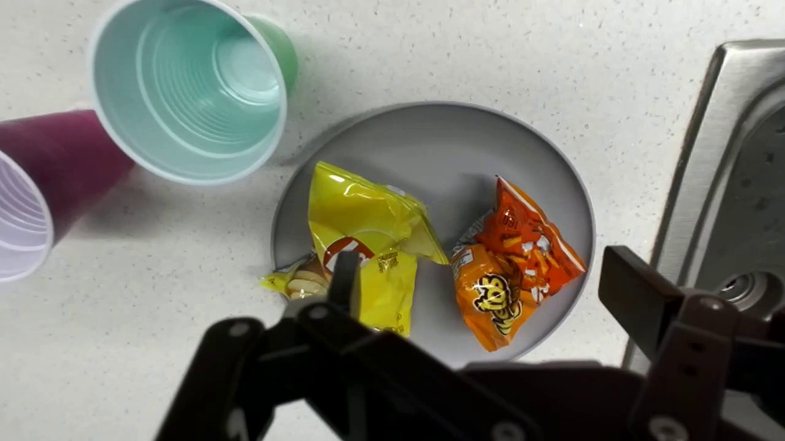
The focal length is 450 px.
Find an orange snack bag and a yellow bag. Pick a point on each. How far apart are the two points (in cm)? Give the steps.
Orange snack bag: pixel (516, 262), depth ≈ 31.3 cm
Yellow bag: pixel (366, 218), depth ≈ 29.6 cm
Gap across the image ≈ 10.8 cm
Depth gap = 31.3 - 29.6 = 1.7 cm
Straight-line distance = sqrt(gap across the image^2 + depth gap^2) = sqrt(10.8^2 + 1.7^2) = 10.9 cm
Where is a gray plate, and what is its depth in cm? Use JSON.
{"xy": [434, 149], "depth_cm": 34.3}
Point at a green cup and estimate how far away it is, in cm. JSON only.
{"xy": [194, 62], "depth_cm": 28.7}
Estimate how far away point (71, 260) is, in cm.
38.9
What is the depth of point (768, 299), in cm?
41.0
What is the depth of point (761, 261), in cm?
39.2
